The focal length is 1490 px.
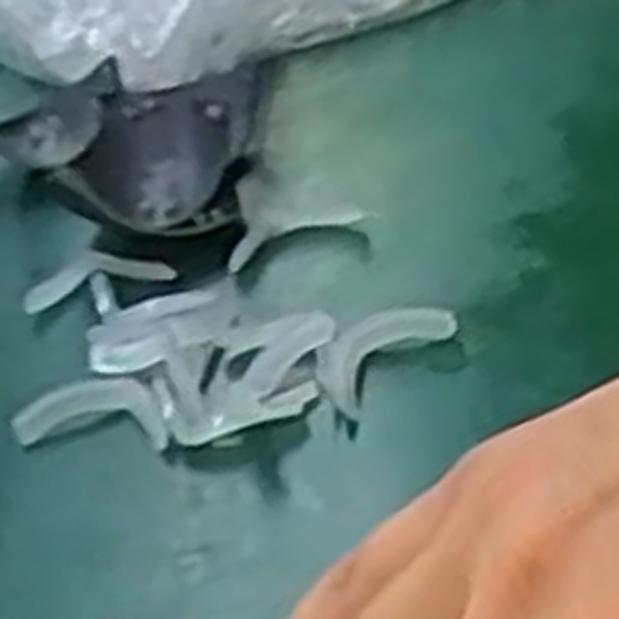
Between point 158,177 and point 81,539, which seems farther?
point 158,177

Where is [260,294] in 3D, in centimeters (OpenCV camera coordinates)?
(-1.5, -0.4, 46.0)

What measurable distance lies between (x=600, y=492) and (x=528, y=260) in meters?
0.192

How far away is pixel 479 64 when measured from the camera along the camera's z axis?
575mm

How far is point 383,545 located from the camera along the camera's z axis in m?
0.304

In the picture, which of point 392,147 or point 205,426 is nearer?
point 205,426

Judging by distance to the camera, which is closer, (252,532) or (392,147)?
(252,532)

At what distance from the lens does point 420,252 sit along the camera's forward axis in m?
0.468

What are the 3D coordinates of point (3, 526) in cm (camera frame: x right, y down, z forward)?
(-8.0, 5.7, 39.3)

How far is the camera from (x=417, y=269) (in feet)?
1.505

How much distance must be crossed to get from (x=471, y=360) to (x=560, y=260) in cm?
5.2

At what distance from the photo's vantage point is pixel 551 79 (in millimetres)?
541

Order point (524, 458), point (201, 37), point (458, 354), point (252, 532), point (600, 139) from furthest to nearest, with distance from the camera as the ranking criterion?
point (201, 37) > point (600, 139) > point (458, 354) > point (252, 532) > point (524, 458)

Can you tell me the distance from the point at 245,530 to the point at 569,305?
0.119m

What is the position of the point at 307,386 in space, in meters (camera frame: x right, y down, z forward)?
(-0.001, 0.021, 0.418)

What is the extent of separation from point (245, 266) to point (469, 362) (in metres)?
0.090

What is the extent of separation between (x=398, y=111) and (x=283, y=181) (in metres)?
0.064

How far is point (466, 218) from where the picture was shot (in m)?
0.482

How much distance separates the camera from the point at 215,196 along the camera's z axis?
19.44 inches

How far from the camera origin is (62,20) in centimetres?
59.5

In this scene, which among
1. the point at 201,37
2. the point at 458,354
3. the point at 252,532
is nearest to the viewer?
the point at 252,532

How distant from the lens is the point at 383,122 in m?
0.549

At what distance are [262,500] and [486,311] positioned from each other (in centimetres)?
9.1
